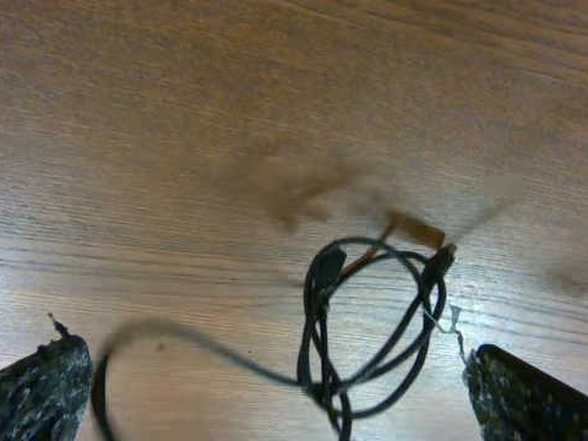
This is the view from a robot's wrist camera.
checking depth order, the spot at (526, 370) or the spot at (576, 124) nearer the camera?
the spot at (526, 370)
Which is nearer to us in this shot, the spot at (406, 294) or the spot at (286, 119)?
the spot at (286, 119)
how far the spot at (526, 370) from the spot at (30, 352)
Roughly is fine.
271 millimetres
